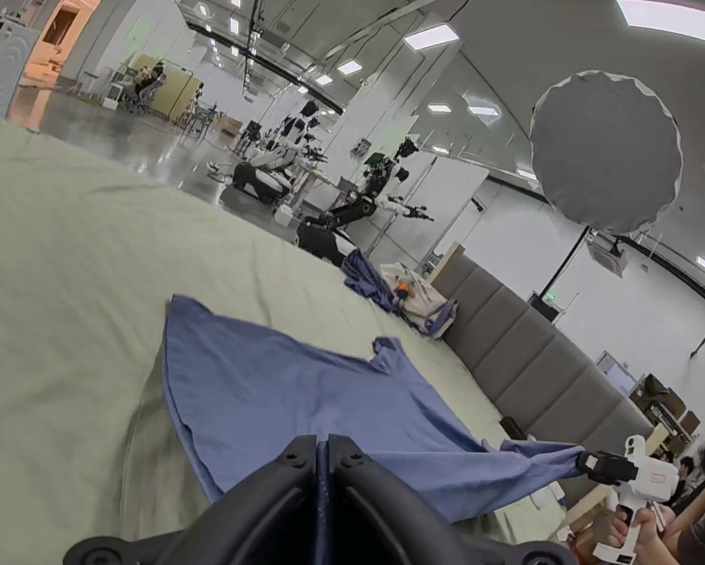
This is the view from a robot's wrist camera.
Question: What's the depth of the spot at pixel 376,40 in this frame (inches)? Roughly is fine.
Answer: Estimated at 227 inches.

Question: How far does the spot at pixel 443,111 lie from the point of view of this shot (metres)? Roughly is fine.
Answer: That's 7.33 metres.

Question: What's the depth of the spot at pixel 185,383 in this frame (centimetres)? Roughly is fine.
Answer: It's about 31 centimetres away.

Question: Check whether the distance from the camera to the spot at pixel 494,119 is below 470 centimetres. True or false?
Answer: False

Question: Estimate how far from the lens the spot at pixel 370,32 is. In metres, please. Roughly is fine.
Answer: Its depth is about 5.64 metres.

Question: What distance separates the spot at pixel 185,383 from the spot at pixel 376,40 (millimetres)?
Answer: My estimate is 7880 millimetres.

